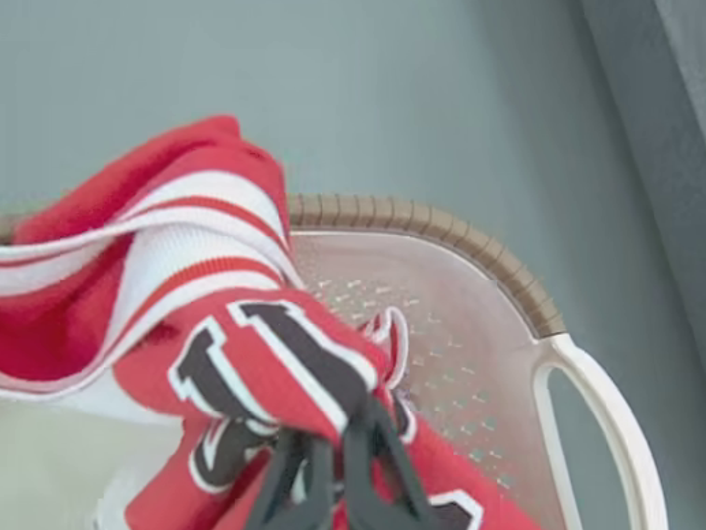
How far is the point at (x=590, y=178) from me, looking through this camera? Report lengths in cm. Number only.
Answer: 49.8
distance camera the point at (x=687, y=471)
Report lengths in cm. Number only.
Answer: 44.9
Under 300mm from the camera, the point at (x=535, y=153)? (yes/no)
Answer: no
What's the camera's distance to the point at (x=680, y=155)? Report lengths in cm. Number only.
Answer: 37.2
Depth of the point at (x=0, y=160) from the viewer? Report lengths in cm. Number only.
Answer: 36.3
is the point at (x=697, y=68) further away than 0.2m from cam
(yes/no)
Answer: yes
